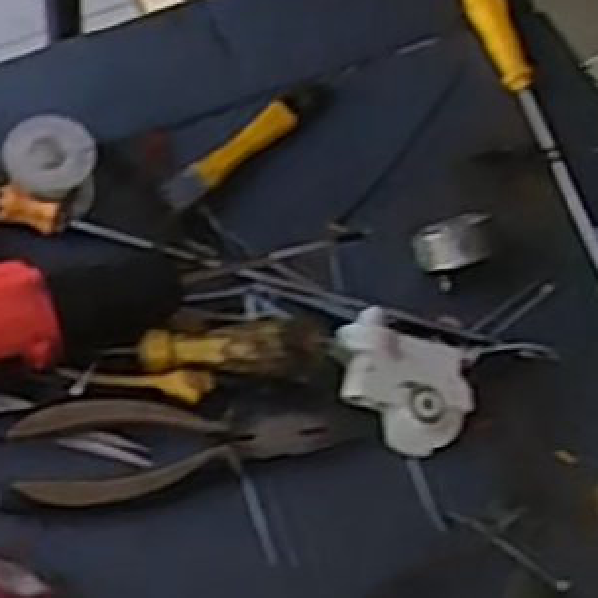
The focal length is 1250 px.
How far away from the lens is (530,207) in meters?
0.794

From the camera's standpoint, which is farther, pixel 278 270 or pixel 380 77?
pixel 380 77

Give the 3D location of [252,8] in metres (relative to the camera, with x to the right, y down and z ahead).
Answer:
(-0.031, -0.195, 0.855)

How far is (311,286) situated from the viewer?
2.415 feet

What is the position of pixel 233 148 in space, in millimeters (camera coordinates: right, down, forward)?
(-41, -92, 776)

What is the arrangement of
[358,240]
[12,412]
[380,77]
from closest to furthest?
[12,412] → [358,240] → [380,77]

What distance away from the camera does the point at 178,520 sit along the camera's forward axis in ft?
2.193

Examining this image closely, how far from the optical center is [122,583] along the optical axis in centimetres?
64.5

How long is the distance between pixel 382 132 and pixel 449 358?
0.582ft

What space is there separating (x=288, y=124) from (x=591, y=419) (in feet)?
0.863

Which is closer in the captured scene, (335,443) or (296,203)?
(335,443)

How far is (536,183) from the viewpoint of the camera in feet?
2.635

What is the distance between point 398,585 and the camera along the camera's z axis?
0.661 metres

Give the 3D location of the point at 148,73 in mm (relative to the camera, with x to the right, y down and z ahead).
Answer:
(-97, -145, 820)

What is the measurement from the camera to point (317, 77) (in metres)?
0.817

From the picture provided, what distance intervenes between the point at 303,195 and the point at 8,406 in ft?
0.748

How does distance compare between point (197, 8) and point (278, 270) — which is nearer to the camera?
point (278, 270)

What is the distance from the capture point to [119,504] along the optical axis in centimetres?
66.1

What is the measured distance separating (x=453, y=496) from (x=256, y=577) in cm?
12.0

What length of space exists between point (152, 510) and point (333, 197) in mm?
235

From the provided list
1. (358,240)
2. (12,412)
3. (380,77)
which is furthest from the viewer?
(380,77)

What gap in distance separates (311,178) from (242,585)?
26.7 centimetres

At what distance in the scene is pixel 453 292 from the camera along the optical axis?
759mm
